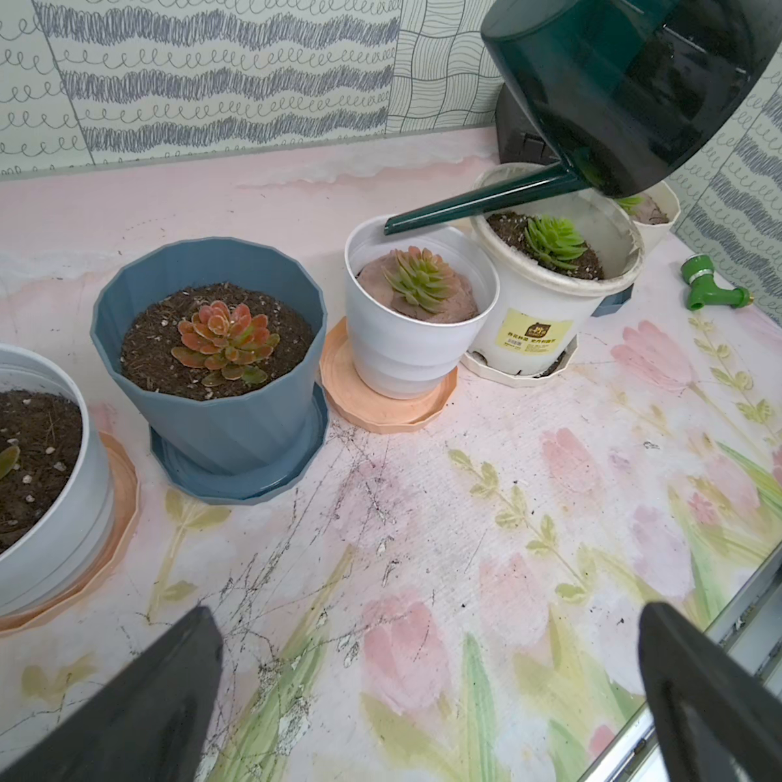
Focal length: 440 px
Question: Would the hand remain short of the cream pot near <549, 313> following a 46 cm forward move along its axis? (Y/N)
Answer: N

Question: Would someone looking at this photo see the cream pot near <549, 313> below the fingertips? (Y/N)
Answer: N.

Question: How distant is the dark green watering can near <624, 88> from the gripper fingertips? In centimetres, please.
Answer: Estimated at 30.3 cm.

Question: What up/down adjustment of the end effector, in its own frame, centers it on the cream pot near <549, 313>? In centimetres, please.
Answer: The gripper should go 3.8 cm down.

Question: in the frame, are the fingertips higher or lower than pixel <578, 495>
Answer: The fingertips are lower in the frame.

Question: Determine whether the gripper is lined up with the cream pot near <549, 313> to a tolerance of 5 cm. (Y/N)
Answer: N

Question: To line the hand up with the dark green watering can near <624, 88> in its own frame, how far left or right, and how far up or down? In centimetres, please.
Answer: Move 12.0 cm right and 11.6 cm up.

